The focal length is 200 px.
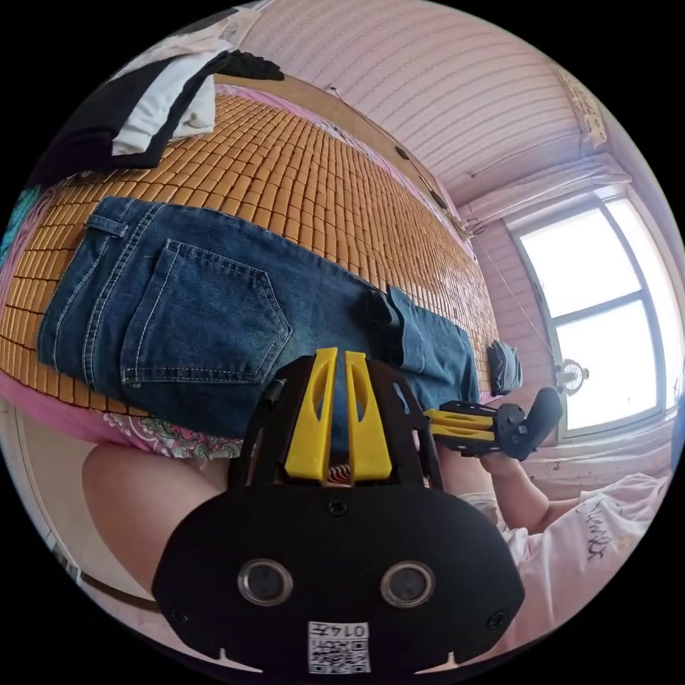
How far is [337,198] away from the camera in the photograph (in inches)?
17.39

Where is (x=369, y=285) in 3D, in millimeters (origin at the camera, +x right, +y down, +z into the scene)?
(50, -128, 394)

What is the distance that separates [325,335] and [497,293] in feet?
8.039

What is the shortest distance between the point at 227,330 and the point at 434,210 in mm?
1400

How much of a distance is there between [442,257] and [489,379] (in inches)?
26.32

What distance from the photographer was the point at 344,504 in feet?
0.153

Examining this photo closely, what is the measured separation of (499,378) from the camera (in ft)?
2.823

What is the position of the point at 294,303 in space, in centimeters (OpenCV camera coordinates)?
(-7.1, -6.3, 27.4)

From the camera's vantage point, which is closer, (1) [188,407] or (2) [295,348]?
(1) [188,407]

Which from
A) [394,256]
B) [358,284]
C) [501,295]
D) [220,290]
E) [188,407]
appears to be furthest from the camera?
[501,295]

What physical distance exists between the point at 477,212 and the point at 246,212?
108.12 inches

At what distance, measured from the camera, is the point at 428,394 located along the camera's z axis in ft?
1.422

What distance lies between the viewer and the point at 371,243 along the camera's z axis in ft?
1.590

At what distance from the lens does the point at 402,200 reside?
0.715 m

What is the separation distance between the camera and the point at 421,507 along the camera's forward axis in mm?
44

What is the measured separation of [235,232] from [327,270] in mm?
159

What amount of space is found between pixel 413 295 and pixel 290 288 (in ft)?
1.308

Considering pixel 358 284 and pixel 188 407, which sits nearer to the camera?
pixel 188 407

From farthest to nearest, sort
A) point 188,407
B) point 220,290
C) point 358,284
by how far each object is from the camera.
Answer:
point 358,284, point 220,290, point 188,407

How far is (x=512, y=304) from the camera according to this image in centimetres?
173.0

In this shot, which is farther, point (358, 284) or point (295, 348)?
point (358, 284)

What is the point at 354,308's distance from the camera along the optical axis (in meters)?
0.355

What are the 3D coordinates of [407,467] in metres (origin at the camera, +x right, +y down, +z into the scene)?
(0.022, 0.041, 0.061)
